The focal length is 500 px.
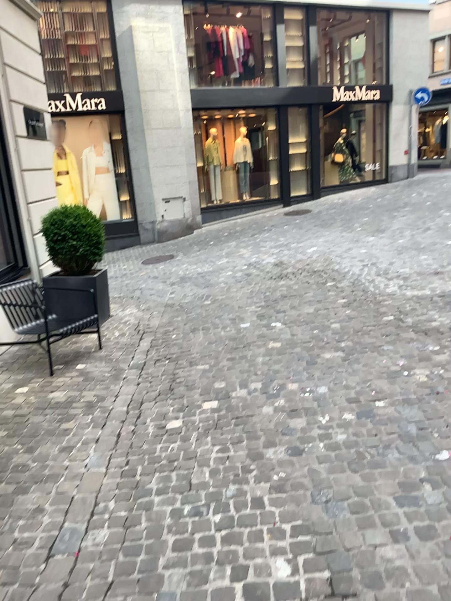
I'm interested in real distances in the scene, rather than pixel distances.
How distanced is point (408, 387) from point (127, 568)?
2.11 metres

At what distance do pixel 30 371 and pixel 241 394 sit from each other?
207 centimetres

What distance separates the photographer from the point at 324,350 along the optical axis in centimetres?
422

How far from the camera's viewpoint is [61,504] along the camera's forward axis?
2.55 m

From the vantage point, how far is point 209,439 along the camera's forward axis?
3.01 m

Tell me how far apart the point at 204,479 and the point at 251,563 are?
0.66 m

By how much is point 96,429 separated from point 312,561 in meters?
1.82

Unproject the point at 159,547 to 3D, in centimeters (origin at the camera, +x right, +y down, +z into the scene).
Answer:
(-28, 109, 215)

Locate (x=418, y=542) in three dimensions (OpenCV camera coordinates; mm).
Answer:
(765, 982, 1977)

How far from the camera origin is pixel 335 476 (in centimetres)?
247

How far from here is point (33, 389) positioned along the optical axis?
13.3 ft

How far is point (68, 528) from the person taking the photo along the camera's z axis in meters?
2.36

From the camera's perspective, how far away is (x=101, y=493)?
8.58 feet

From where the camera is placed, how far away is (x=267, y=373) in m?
3.88

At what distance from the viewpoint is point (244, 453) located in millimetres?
2801

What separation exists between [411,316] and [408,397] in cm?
167

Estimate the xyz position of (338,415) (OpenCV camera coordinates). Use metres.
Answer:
(0.70, 0.75, 3.07)

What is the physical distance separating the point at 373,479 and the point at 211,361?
2.08m
